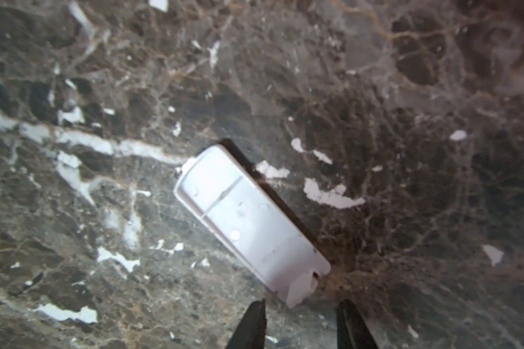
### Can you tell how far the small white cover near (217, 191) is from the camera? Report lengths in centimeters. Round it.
9

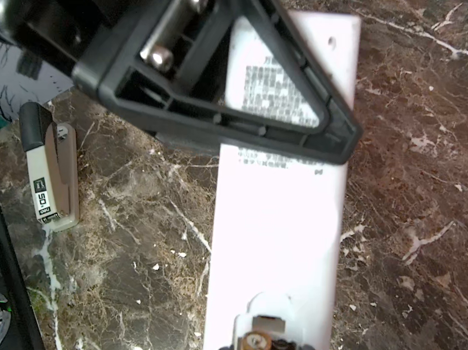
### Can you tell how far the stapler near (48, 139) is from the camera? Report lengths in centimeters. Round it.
36

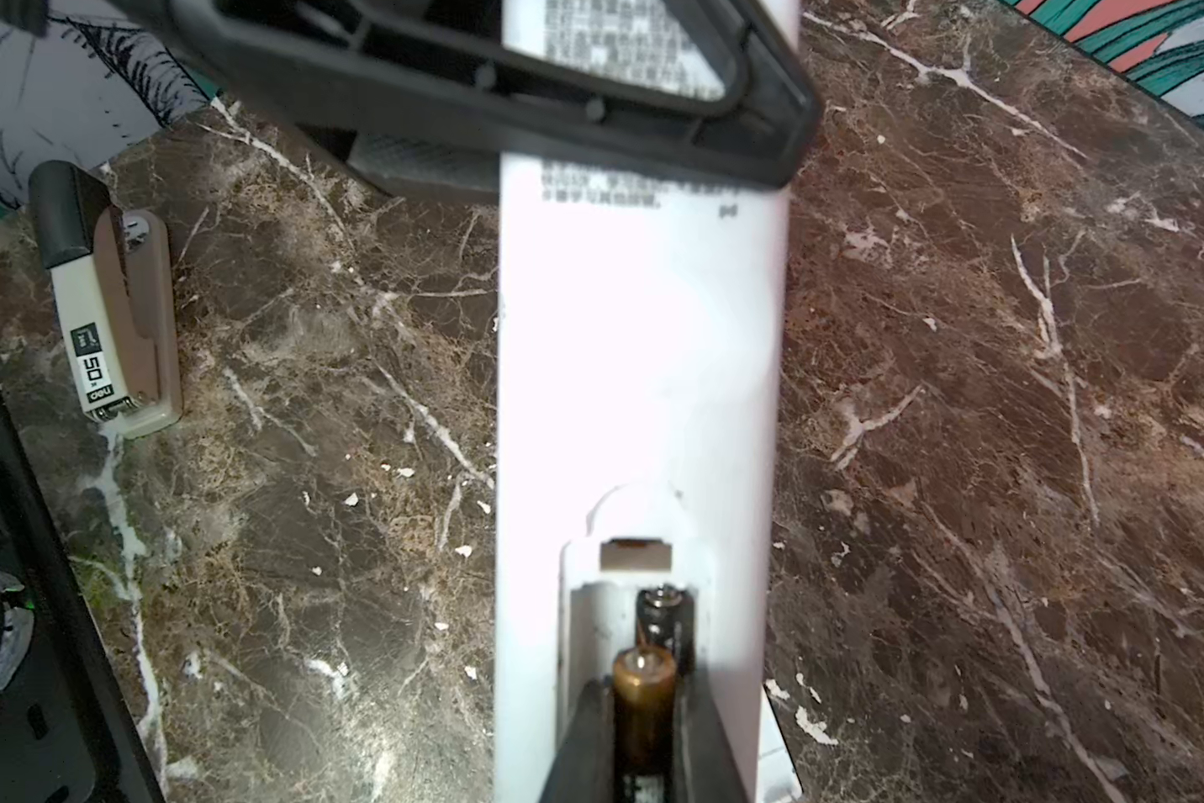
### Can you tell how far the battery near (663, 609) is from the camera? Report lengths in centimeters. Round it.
9

